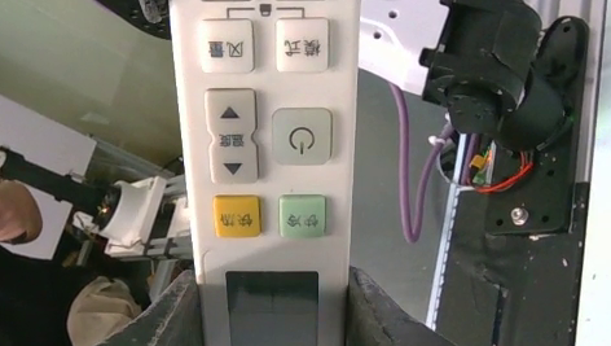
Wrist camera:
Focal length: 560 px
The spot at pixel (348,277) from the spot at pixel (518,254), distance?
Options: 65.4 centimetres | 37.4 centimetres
37.4 centimetres
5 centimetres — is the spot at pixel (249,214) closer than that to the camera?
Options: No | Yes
No
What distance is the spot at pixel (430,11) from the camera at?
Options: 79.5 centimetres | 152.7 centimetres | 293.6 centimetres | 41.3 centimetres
41.3 centimetres
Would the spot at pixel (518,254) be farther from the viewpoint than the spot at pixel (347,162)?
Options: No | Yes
Yes
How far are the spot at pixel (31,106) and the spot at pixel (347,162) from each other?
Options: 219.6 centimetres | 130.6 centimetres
219.6 centimetres
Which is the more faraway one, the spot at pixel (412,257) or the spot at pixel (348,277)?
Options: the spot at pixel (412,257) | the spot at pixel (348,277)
the spot at pixel (412,257)
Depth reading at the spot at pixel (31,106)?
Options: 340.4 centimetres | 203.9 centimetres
203.9 centimetres
